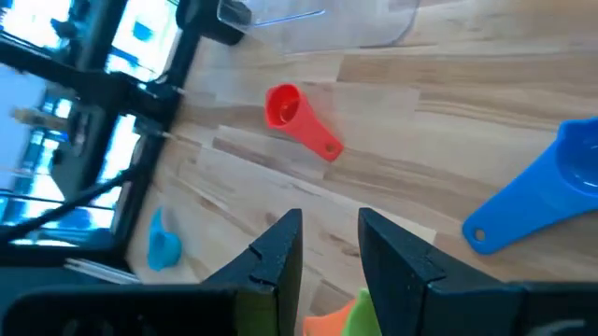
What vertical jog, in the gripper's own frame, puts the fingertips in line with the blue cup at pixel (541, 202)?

down 1.5 in

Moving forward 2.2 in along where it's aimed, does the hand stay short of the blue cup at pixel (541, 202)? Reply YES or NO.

YES

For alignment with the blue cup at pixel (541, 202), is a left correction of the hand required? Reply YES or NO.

NO

